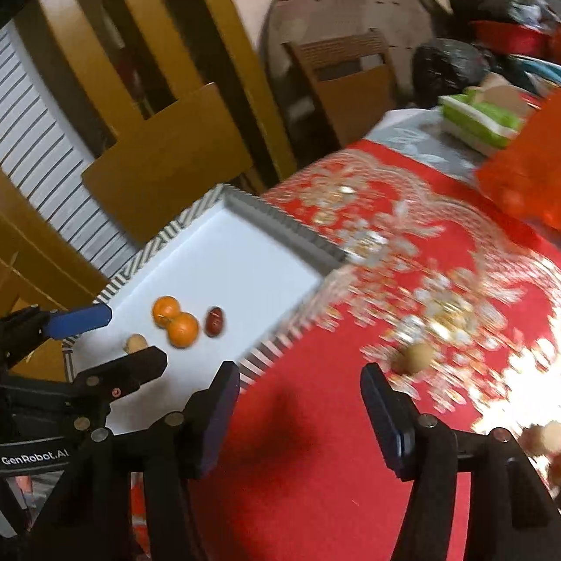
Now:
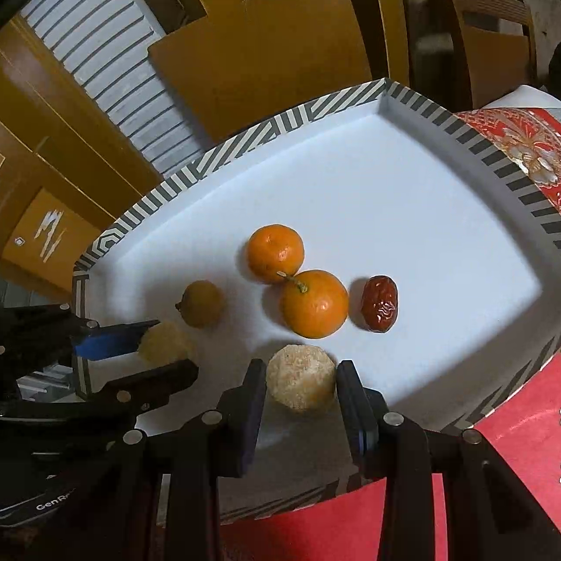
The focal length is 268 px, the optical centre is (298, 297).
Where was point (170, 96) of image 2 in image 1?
[104, 213]
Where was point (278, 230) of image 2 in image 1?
[163, 299]
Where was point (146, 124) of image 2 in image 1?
[90, 238]
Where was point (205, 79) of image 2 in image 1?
[127, 196]
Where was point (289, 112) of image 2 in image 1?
[168, 227]
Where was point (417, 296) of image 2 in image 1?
[239, 313]
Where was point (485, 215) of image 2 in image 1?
[284, 252]
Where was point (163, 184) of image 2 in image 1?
[108, 285]
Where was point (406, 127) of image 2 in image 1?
[241, 213]
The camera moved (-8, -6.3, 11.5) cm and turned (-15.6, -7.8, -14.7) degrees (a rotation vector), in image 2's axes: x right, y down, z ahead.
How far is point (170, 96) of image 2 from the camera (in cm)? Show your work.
In image 1: (104, 213)
Lens distortion: too large to triangulate
Estimated depth ≈ 38.6 cm
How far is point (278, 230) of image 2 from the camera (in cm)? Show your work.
In image 1: (163, 299)
Lens distortion: too large to triangulate
Estimated depth ≈ 14.1 cm
